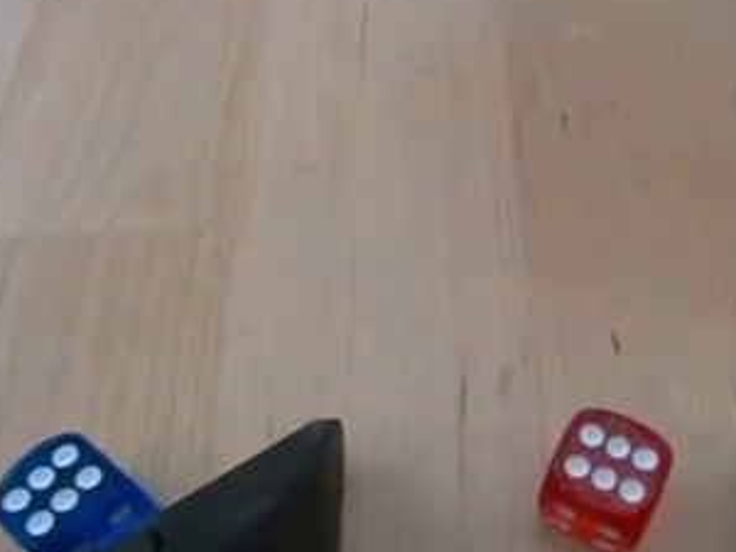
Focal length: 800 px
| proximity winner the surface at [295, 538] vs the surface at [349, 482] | The surface at [295, 538]. |
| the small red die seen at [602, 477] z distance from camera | 0.09 metres. |
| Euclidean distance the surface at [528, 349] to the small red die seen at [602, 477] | 0.03 metres. |
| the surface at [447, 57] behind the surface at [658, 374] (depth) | 0.04 metres. |
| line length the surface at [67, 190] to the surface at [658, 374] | 0.10 metres. |
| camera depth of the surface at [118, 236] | 0.13 metres. |
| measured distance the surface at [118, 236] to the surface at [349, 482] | 0.06 metres. |
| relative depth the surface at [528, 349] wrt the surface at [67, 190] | -0.03 metres. |
